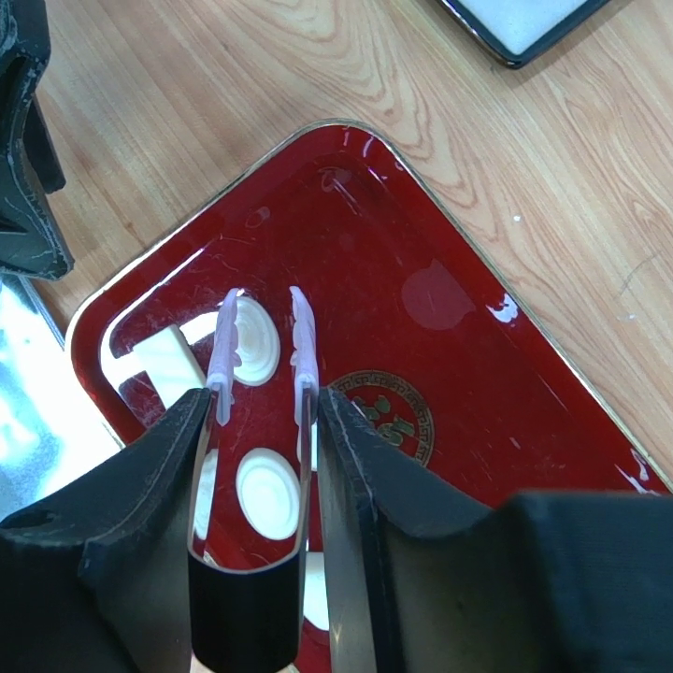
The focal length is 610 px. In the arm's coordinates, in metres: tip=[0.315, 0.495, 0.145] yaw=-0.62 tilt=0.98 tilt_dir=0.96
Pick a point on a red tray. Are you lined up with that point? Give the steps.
Red tray: at (457, 337)
Going straight down, the gripper lands at: (266, 399)
Error right in the image ≈ 0.084 m
Error up in the image ≈ 0.027 m
Image right, in the arm's axes = (cos(yaw), sin(yaw)) = (cos(-0.62), sin(-0.62)) = (0.814, -0.581)
Image up, in the arm's axes = (-sin(yaw), cos(yaw)) = (0.581, 0.814)
Move = error right × image right + error up × image up = 0.084 × (0.814, -0.581) + 0.027 × (0.581, 0.814) = (0.084, -0.027) m
Goal = tip + move = (0.315, 0.495) + (0.084, -0.027) = (0.399, 0.468) m
Length of the move = √(0.084² + (-0.027)²) = 0.088 m
Lined up (within 0.02 m)? 0.088 ≥ 0.02, so no
